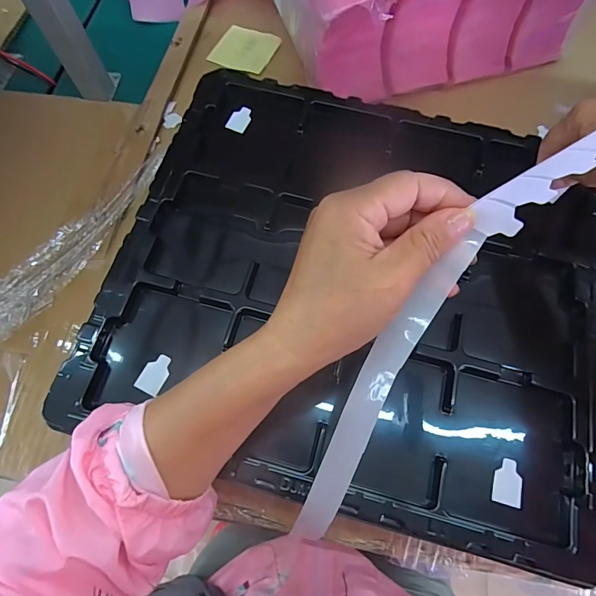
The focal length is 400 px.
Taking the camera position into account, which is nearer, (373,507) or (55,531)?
(55,531)

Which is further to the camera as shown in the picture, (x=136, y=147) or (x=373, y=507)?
(x=136, y=147)

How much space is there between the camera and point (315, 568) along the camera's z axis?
38.3cm

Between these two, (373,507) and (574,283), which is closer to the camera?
(373,507)

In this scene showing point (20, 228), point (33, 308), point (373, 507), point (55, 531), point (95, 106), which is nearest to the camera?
point (55, 531)

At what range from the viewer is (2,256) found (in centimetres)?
42.8

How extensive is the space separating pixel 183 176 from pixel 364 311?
0.231 m

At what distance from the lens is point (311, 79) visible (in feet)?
1.501

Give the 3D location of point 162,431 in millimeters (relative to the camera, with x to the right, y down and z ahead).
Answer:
(-69, 68, 203)

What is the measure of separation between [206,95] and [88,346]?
0.807 ft

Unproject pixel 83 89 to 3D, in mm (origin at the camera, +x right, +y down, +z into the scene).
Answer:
(-257, -250, 478)

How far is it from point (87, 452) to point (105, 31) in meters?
0.567

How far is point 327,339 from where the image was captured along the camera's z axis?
0.180m

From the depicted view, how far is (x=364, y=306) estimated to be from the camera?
179 millimetres

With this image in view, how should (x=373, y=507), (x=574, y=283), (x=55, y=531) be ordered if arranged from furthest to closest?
(x=574, y=283)
(x=373, y=507)
(x=55, y=531)

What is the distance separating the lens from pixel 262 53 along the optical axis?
51.5 cm

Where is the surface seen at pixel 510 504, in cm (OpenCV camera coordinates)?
(13.8, 13.4, 25.9)

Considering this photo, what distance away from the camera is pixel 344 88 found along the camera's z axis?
463 mm

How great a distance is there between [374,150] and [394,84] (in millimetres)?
176

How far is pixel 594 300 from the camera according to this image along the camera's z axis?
11.83 inches

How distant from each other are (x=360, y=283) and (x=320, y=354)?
37 mm

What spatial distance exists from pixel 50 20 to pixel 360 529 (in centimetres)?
55.7

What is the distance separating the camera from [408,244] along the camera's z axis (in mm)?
190
